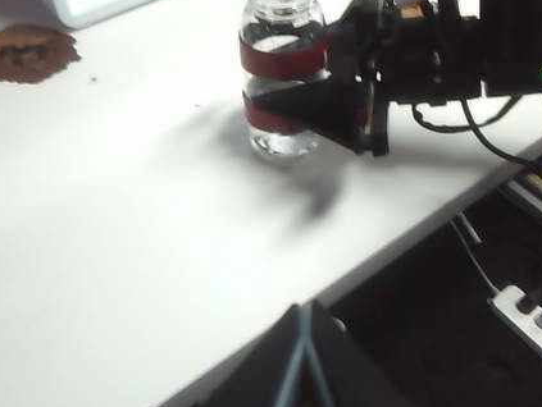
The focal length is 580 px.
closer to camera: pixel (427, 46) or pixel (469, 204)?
pixel (427, 46)

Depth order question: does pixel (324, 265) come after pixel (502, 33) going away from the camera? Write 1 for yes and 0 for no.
1

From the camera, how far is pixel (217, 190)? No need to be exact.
about 45 centimeters

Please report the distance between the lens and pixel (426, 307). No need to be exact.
about 115 centimeters

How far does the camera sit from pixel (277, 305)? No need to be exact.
about 39 centimeters

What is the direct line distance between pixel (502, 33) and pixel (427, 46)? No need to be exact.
about 5 centimeters

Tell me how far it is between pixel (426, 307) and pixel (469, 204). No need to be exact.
about 74 centimeters

